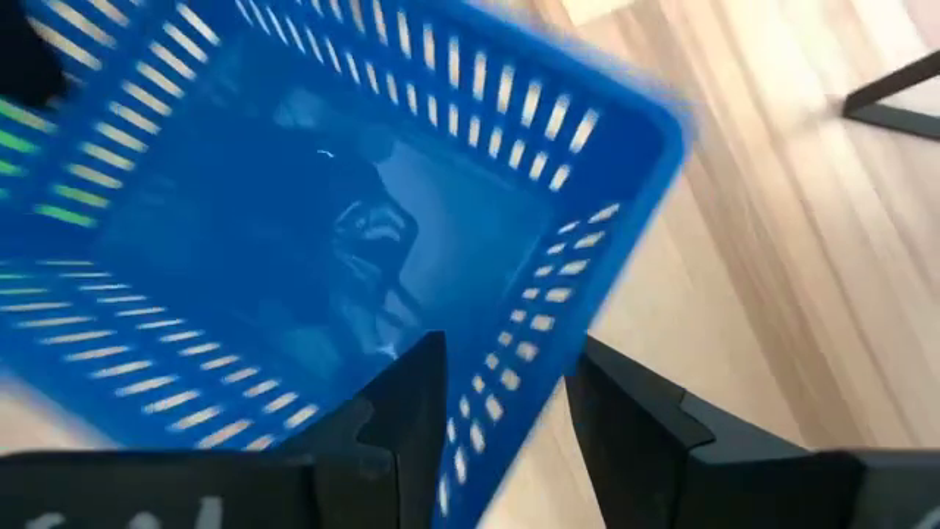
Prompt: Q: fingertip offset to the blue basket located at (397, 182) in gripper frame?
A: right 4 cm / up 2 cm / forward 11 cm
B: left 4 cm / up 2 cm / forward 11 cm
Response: B

